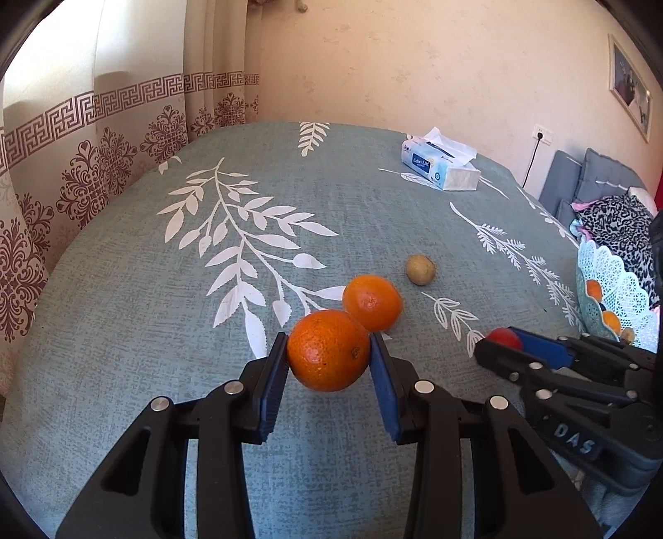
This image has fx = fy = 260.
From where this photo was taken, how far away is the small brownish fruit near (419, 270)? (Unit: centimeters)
20.3 centimeters.
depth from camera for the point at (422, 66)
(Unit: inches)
31.3 inches.
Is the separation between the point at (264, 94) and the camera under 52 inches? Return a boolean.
True
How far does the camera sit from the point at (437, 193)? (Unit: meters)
0.348 meters.
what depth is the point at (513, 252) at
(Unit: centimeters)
26.8 centimeters.
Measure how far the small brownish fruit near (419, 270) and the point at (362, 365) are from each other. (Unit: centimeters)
12.3 centimeters.
